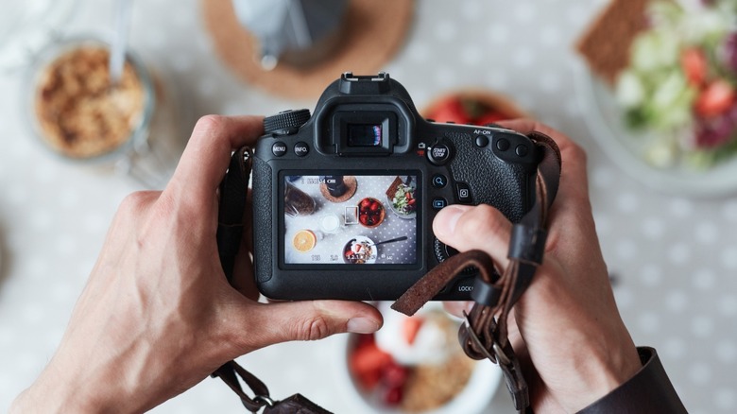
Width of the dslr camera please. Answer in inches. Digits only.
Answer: 5.9
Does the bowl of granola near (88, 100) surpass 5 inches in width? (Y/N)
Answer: N
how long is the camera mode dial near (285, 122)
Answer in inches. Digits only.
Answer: 1.0
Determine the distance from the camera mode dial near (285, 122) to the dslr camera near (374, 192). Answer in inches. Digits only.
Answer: 2.3
